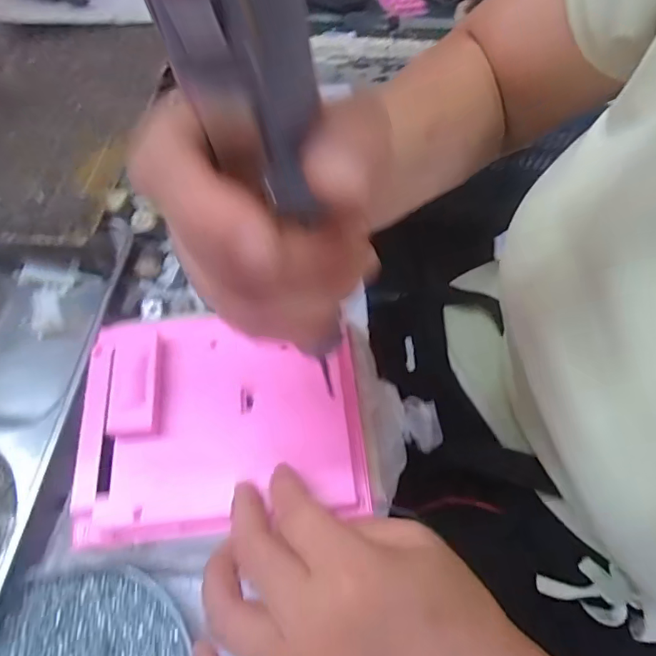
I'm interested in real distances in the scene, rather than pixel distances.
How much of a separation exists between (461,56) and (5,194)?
341 millimetres

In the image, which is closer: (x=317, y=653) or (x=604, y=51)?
(x=317, y=653)

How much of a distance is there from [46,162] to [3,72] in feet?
0.439

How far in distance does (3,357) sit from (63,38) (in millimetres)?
325

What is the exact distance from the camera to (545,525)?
1.142 feet

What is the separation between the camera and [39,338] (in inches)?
14.16

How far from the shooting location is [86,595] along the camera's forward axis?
270mm

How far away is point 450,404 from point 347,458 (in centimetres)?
14.8

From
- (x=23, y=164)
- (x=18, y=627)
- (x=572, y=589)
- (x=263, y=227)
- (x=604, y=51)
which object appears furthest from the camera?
(x=23, y=164)

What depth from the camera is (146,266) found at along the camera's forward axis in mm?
374

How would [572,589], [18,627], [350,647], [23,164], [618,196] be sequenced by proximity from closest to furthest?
[350,647] → [618,196] → [18,627] → [572,589] → [23,164]

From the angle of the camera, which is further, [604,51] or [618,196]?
[604,51]

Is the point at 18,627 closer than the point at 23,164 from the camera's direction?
Yes

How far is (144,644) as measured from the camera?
262mm

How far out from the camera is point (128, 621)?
267 mm

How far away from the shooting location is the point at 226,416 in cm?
28.1

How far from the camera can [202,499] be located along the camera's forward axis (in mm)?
260

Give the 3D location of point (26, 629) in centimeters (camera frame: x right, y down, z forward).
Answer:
(-16.1, 16.2, 26.0)

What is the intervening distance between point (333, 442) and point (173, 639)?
0.445 ft

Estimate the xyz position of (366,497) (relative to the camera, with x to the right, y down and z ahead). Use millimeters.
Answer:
(22, 96, 274)

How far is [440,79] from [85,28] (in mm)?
399

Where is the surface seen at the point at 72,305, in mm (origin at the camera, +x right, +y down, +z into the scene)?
(-198, -17, 376)

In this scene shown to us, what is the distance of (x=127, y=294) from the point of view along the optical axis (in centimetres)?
36.3
